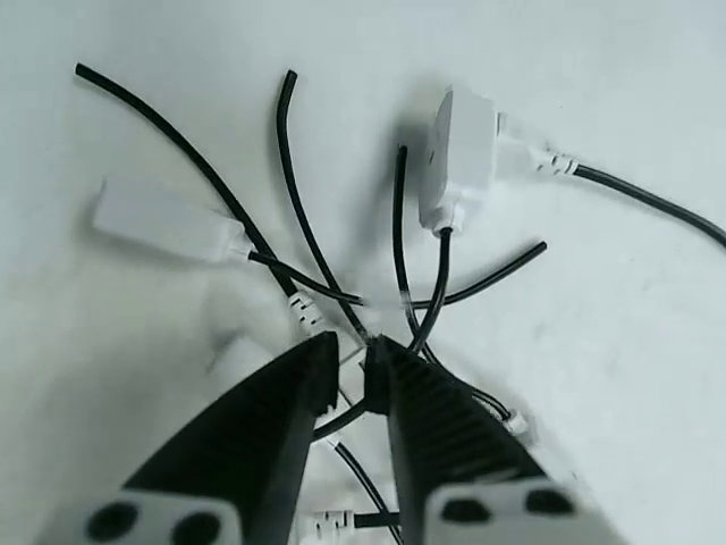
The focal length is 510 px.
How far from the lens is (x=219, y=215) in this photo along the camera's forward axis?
0.674 feet

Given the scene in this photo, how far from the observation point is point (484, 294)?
0.220 metres

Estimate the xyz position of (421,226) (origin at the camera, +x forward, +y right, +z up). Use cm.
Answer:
(22.0, 2.8, 1.7)

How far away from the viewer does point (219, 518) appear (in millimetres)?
72

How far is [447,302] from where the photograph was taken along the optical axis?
0.714 feet

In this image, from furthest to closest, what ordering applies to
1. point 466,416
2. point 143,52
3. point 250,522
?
point 143,52, point 466,416, point 250,522

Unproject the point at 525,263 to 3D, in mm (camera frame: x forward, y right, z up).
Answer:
(220, 72, 1)

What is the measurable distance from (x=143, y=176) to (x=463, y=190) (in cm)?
13.8

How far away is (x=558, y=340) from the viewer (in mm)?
221

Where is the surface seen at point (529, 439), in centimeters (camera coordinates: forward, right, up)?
(22.1, 7.4, -7.4)

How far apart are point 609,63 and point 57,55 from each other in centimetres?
24.3

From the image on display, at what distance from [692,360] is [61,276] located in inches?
10.73

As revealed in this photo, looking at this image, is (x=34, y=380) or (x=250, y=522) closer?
(x=250, y=522)

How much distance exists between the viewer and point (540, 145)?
22.1 centimetres

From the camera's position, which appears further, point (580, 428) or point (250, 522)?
point (580, 428)

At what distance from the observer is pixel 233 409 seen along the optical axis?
10.1cm

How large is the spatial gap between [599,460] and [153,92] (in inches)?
9.75

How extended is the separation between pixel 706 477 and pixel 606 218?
0.393 ft

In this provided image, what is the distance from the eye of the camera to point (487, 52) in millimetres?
227

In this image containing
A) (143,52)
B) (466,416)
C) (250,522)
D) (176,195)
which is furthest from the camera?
(143,52)

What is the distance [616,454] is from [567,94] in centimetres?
15.7

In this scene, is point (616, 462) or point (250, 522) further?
point (616, 462)

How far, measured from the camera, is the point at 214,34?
223 millimetres
